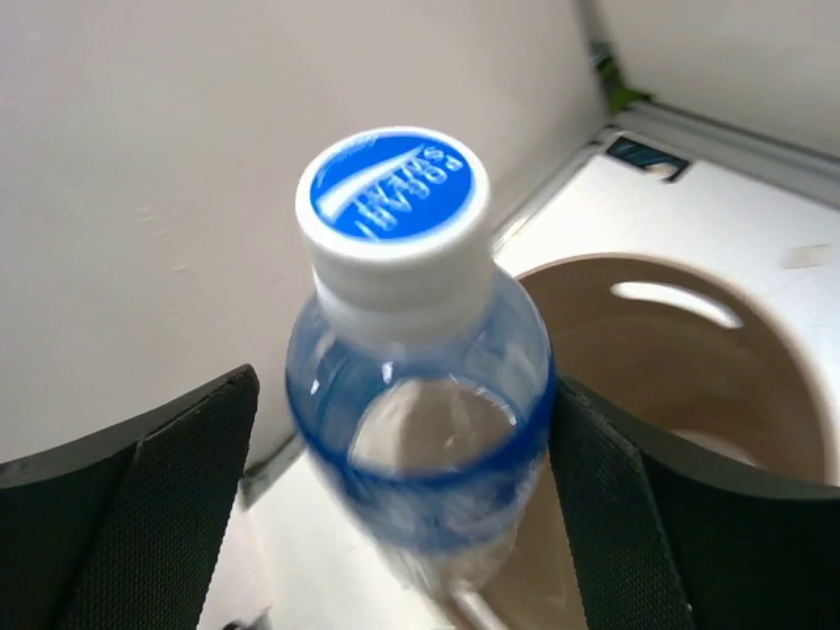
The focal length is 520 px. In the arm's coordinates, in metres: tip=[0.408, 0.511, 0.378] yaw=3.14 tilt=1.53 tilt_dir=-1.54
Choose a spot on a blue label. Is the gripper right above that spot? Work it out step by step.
Blue label: at (395, 187)
Going straight down, the gripper lands at: (668, 575)
Offset right in the picture ≈ 0.042 m (as if seen from straight overhead; perspective puts the point's pixel left of the landing spot)
Offset up in the picture ≈ -0.006 m (as if seen from straight overhead; perspective puts the point's pixel above the landing spot)
Picture right, in the arm's axes = (cos(yaw), sin(yaw)) = (cos(3.14), sin(3.14)) = (-1.000, 0.002)
Picture up, in the arm's axes = (-sin(yaw), cos(yaw)) = (-0.002, -1.000)
Move = offset right * picture right + offset up * picture up = 0.042 * (-1.000, 0.002) + (-0.006) * (-0.002, -1.000) = (-0.042, 0.006) m
Goal = tip + move = (0.408, 0.511) + (-0.042, 0.006) = (0.366, 0.517) m
Distance to move = sqrt((-0.042)^2 + 0.006^2) = 0.042 m
Lined up (within 0.02 m)? 0.042 >= 0.02, so no
